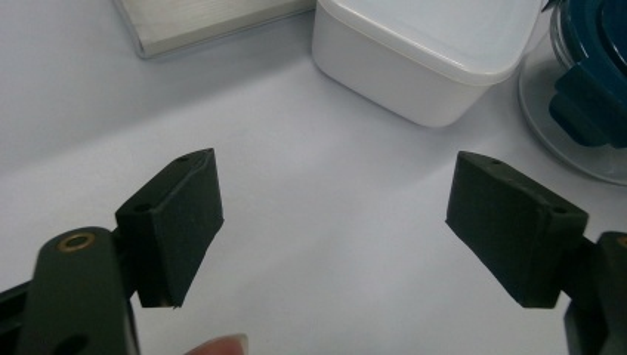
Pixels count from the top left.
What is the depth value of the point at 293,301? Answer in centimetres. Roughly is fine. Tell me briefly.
The camera is separated from the point at 293,301 by 17 centimetres.
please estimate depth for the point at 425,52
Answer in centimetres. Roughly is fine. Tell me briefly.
The point at 425,52 sits 17 centimetres from the camera.
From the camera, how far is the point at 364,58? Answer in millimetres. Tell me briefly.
The point at 364,58 lies at roughly 193 millimetres from the camera.
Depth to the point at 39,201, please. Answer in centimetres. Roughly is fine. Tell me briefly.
The point at 39,201 lies at roughly 17 centimetres from the camera.
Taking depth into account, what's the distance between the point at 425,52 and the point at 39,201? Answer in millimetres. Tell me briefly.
distance from the point at 425,52 to the point at 39,201 is roughly 219 millimetres
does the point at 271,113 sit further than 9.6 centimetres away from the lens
Yes
